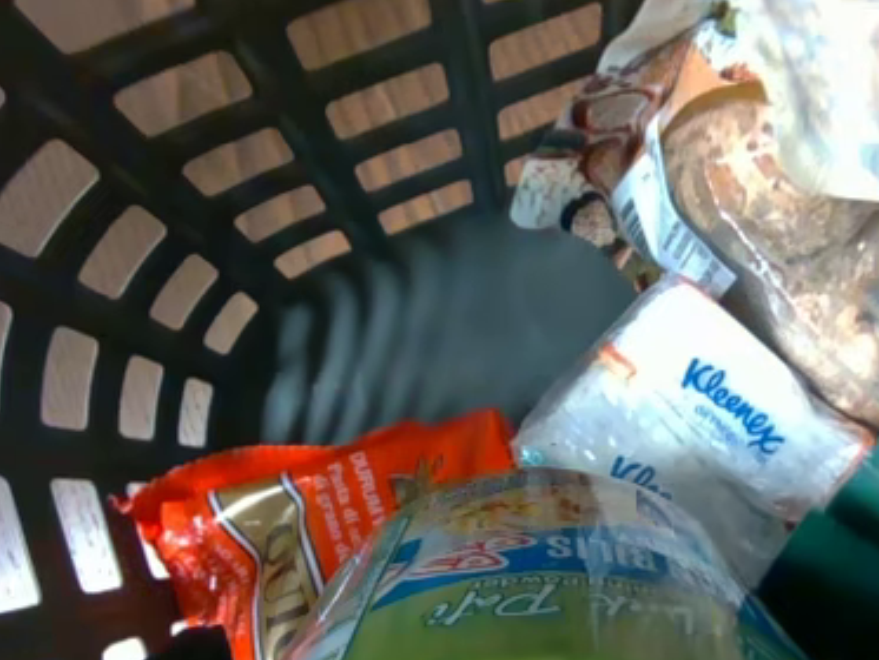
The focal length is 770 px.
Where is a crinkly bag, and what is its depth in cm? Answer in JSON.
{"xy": [868, 229], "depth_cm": 14.1}
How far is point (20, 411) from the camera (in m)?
0.131
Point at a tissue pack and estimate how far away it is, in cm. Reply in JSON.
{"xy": [698, 437], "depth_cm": 14.2}
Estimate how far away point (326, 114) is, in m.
0.150
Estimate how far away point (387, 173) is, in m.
0.176
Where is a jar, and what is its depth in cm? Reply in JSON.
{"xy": [517, 592], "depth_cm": 7.6}
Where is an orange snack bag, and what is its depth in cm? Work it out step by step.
Pixel: (243, 548)
Opposite edges: (179, 606), (428, 427)
Apparent size = sqrt((428 - 179)^2 + (606 - 427)^2) = 307 px
Physical size: about 6.3 cm
Depth = focal length * physical size / apparent size = 770 * 6.3 / 307 = 15.8 cm
